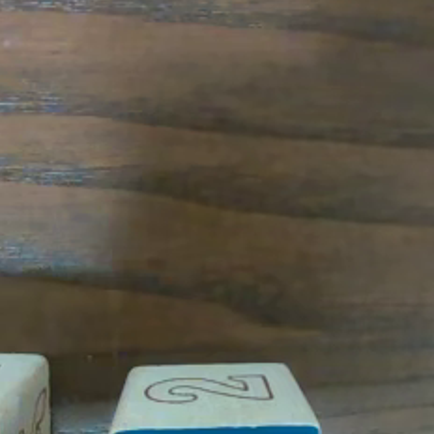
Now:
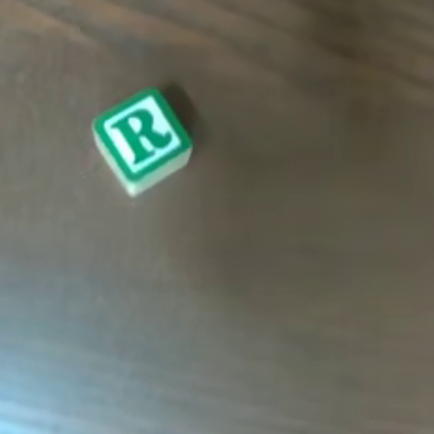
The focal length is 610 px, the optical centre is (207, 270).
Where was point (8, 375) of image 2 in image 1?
out of view
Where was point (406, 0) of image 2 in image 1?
out of view
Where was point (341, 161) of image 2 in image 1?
out of view
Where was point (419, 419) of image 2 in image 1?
out of view
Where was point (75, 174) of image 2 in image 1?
out of view
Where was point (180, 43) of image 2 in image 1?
out of view
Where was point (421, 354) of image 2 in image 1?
out of view
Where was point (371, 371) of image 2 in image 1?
out of view
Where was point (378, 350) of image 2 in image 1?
out of view
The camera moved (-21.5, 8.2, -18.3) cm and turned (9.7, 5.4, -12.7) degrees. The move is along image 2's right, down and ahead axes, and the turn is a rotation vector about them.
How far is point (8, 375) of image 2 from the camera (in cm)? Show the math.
Same point in image 1: out of view, so can't triangulate
Depth by eye: about 25.7 cm
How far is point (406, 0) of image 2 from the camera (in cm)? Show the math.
Same point in image 1: out of view, so can't triangulate
Depth by eye: about 28.0 cm
